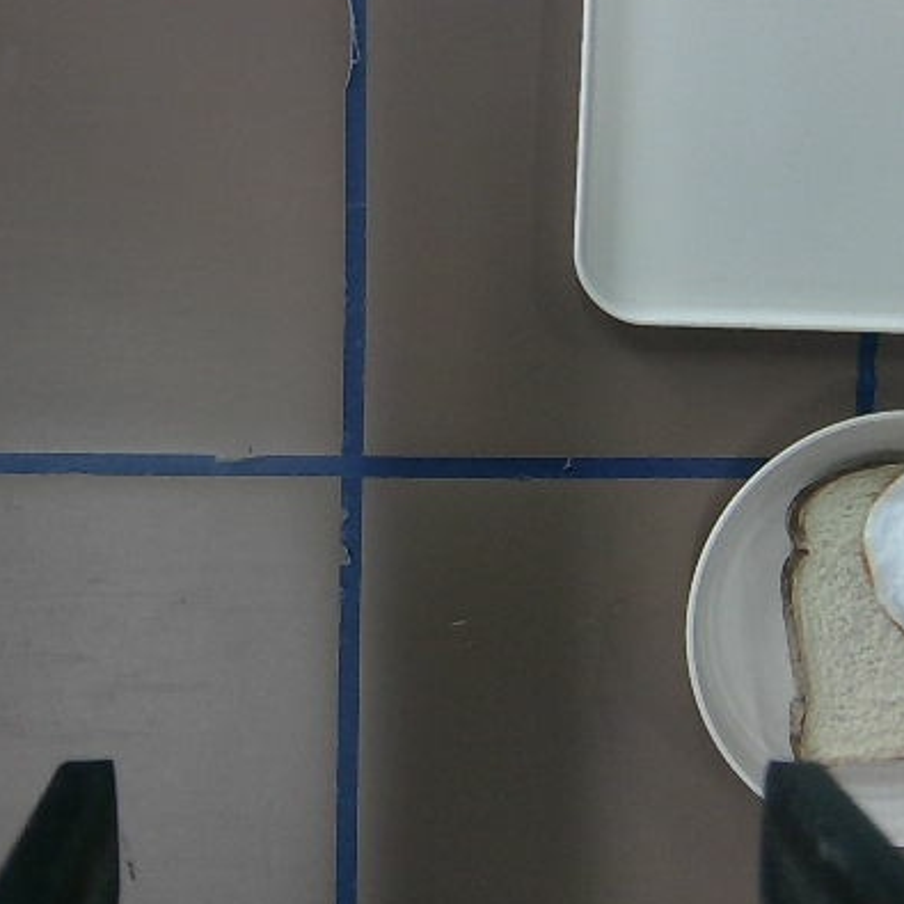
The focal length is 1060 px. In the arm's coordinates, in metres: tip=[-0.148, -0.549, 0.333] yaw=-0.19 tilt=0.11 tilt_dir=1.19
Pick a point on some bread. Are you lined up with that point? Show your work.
Bread: pixel (879, 699)
Spot straight below the gripper: (368, 525)
Offset right in the image ≈ 0.232 m
Offset up in the image ≈ -0.083 m
Image right, in the arm's axes = (cos(yaw), sin(yaw)) = (cos(-0.19), sin(-0.19)) = (0.982, -0.189)
Image up, in the arm's axes = (-sin(yaw), cos(yaw)) = (0.189, 0.982)
Move = offset right × image right + offset up × image up = 0.232 × (0.982, -0.189) + (-0.083) × (0.189, 0.982) = (0.212, -0.125) m
New position = tip + move = (-0.148, -0.549) + (0.212, -0.125) = (0.064, -0.674) m
Distance to move = √(0.212² + (-0.125)²) = 0.246 m
Lined up (within 0.02 m)? 0.246 ≥ 0.02, so no
